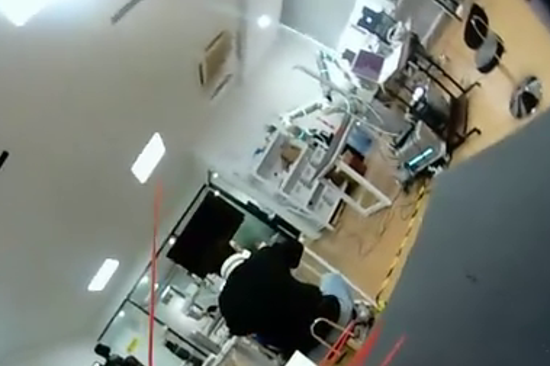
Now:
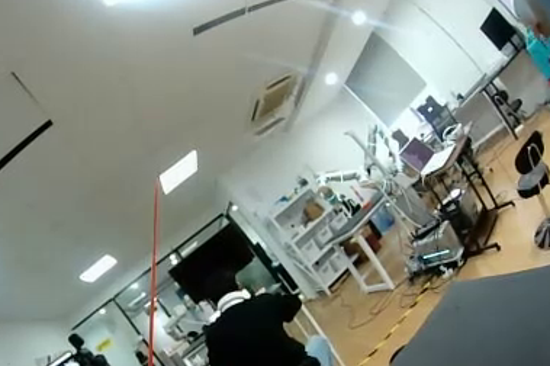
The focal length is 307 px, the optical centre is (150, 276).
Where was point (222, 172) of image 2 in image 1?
[192, 144]
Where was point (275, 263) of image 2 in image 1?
[271, 216]
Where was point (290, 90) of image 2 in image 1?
[229, 45]
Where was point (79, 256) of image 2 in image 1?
[79, 268]
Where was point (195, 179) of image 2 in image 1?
[167, 159]
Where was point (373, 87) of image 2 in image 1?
[308, 17]
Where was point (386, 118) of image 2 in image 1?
[330, 42]
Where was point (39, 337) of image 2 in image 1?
[68, 357]
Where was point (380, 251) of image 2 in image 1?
[367, 172]
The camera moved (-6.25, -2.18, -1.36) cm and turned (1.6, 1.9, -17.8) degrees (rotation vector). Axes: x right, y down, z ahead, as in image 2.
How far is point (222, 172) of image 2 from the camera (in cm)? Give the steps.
Match in image 1: (192, 144)
Lens distortion: too large to triangulate
Estimated depth ~ 479.4 cm
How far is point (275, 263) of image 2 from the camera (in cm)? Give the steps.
Match in image 1: (271, 216)
Lens distortion: too large to triangulate
Estimated depth ~ 591.8 cm
